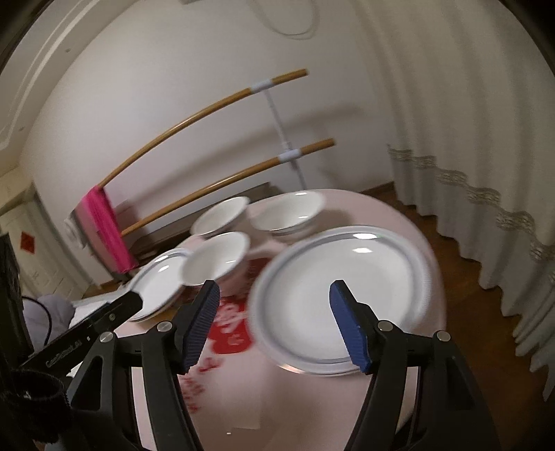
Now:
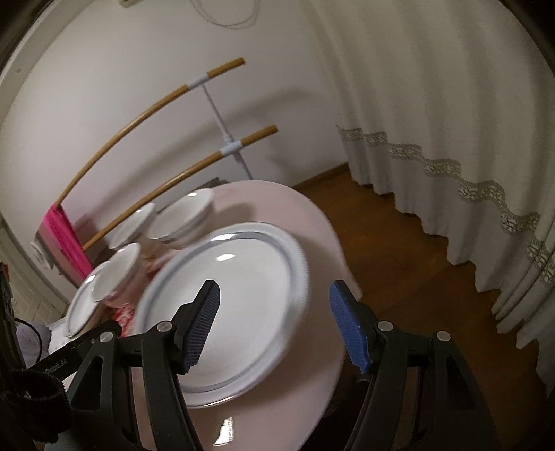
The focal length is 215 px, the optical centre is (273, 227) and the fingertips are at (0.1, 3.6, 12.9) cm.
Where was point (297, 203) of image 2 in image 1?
[388, 214]
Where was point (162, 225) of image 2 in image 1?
[268, 218]
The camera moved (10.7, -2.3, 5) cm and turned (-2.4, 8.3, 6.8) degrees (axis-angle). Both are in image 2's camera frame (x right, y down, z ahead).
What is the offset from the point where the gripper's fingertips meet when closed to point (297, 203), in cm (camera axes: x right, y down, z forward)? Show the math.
Match in image 1: (388, 214)
Lens distortion: too large to triangulate
Depth ≈ 29.2 cm
Right of the camera = (x - centre x) · depth / focal length = (297 - 273) · 29.2 / 215 = 3.3 cm
Down from the camera = (y - centre y) · depth / focal length = (203 - 227) · 29.2 / 215 = -3.3 cm
Offset = (right, down, depth) - fingertips = (3.3, -3.3, 29.2) - (0.1, 3.6, 12.9) = (3.2, -6.9, 16.3) cm
Between the fingers? no
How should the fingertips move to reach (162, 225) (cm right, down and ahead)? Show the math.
Match in image 1: (268, 218)
Lens distortion: too large to triangulate
Depth ≈ 31.1 cm
Right of the camera ≈ -17.6 cm
Down from the camera ≈ -0.4 cm
Offset = (right, down, depth) - fingertips = (-17.6, -0.4, 31.1) - (0.1, 3.6, 12.9) = (-17.7, -4.0, 18.2) cm
Between the fingers? no
